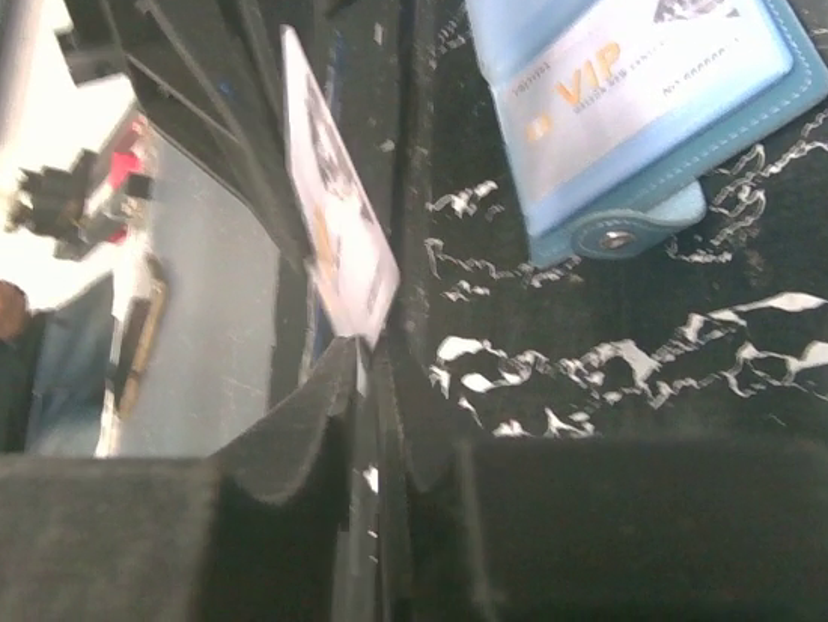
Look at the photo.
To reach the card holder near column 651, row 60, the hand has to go right.
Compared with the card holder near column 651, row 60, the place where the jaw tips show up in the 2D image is lower.
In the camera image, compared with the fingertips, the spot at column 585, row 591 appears lower.
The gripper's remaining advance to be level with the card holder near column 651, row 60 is 98 millimetres.
